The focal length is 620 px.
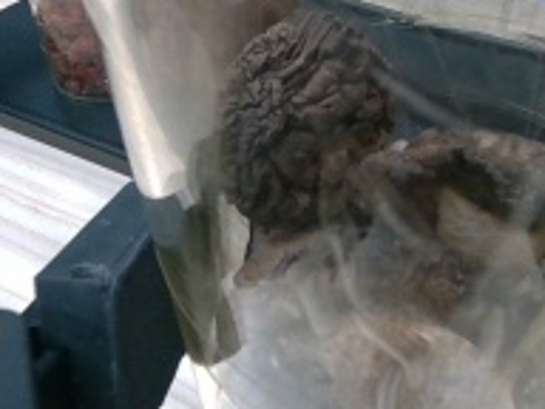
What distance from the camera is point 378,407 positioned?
66 millimetres

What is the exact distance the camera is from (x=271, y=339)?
0.221ft

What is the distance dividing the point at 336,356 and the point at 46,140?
285mm

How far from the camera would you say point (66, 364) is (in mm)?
73

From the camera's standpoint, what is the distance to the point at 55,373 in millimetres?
70

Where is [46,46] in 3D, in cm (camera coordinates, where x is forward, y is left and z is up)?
(31.9, 11.2, 7.9)

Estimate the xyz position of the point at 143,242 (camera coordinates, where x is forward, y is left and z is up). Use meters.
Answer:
(0.079, 0.015, -0.005)

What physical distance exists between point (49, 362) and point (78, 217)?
22.2cm

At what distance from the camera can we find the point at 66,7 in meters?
0.298

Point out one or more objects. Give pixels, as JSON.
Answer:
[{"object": "glass jar", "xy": [387, 177]}]

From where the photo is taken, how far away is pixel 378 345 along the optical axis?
61mm

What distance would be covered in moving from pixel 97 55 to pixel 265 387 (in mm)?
272

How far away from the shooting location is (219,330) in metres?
0.073

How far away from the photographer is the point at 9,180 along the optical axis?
30.3 centimetres
